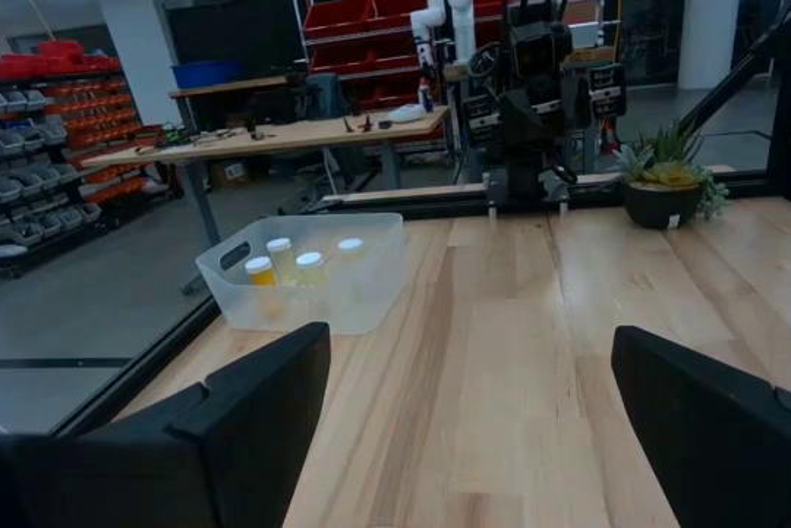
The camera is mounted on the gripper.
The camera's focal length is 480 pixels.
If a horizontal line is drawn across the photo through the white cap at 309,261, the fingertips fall below it.
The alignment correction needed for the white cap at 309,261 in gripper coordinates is 14.3 centimeters left and 10.3 centimeters down.
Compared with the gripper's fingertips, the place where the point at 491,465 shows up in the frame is lower.
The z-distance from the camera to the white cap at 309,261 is 48.3 centimeters.
